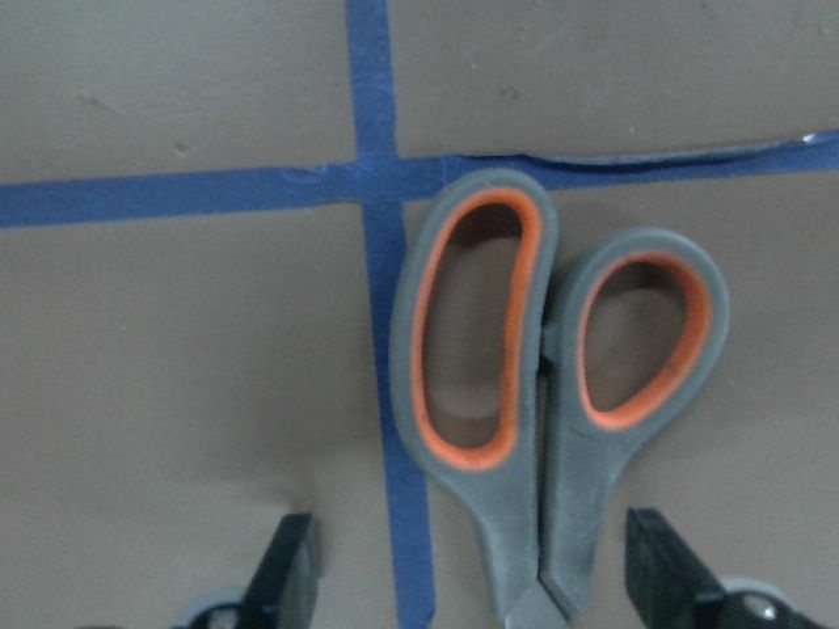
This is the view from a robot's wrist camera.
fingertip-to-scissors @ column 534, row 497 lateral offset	Right by 1.4 centimetres
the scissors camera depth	13.9 centimetres
